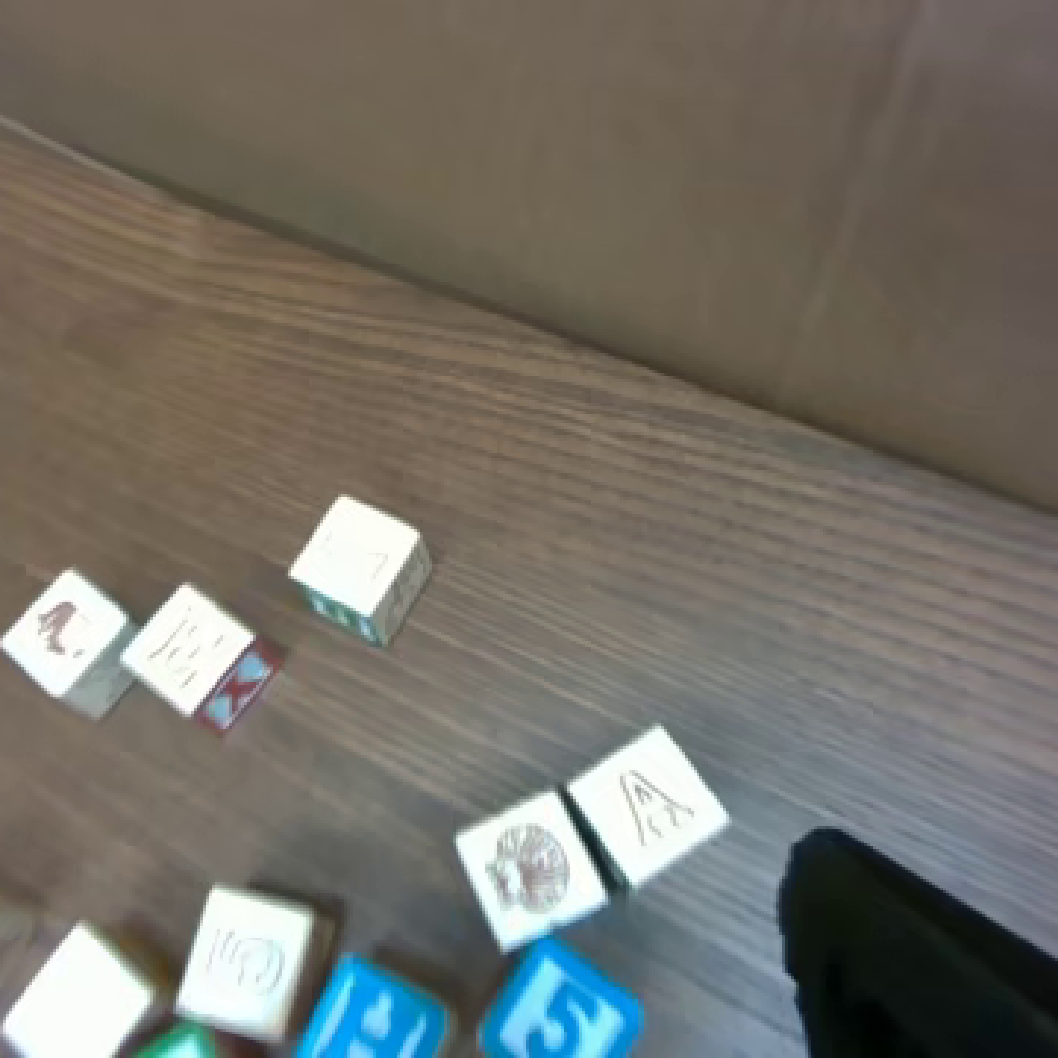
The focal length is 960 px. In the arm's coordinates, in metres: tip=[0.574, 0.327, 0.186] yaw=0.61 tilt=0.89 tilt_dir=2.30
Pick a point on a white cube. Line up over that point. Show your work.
White cube: at (524, 850)
Going straight down, the gripper lands at: (491, 950)
Gap right in the picture: about 0.011 m
Gap up in the picture: about 0.023 m
Picture right, in the arm's axes = (cos(yaw), sin(yaw)) = (cos(0.61), sin(0.61)) = (0.820, 0.573)
Picture up, in the arm's axes = (-sin(yaw), cos(yaw)) = (-0.573, 0.820)
Move = gap right * picture right + gap up * picture up = 0.011 * (0.820, 0.573) + 0.023 * (-0.573, 0.820) = (-0.004, 0.025) m
New position = tip + move = (0.574, 0.327) + (-0.004, 0.025) = (0.570, 0.352) m
Length of the move = sqrt((-0.004)^2 + 0.025^2) = 0.025 m
Lined up to begin with (within 0.02 m)? 0.025 >= 0.02, so no
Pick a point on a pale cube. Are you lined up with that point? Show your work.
Pale cube: at (66, 642)
Going straight down, the gripper lands at: (491, 950)
Gap right in the picture: about -0.125 m
Gap up in the picture: about 0.085 m
Picture right, in the arm's axes = (cos(yaw), sin(yaw)) = (cos(0.61), sin(0.61)) = (0.820, 0.573)
Picture up, in the arm's axes = (-sin(yaw), cos(yaw)) = (-0.573, 0.820)
Move = gap right * picture right + gap up * picture up = -0.125 * (0.820, 0.573) + 0.085 * (-0.573, 0.820) = (-0.151, -0.002) m
New position = tip + move = (0.574, 0.327) + (-0.151, -0.002) = (0.423, 0.325) m
Length of the move = sqrt((-0.151)^2 + (-0.002)^2) = 0.151 m
Lined up (within 0.02 m)? 0.151 >= 0.02, so no
